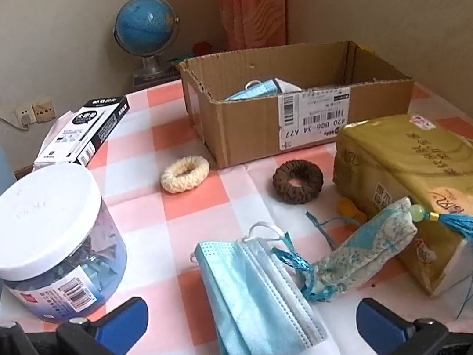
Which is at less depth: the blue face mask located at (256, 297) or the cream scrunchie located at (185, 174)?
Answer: blue face mask
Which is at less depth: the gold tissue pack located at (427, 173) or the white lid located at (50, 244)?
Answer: white lid
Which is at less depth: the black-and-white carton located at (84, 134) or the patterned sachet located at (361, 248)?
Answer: patterned sachet
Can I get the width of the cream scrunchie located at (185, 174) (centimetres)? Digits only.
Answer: 4.7
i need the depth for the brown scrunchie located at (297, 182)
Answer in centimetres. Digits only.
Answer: 28.1
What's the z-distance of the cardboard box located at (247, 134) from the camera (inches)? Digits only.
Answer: 10.9
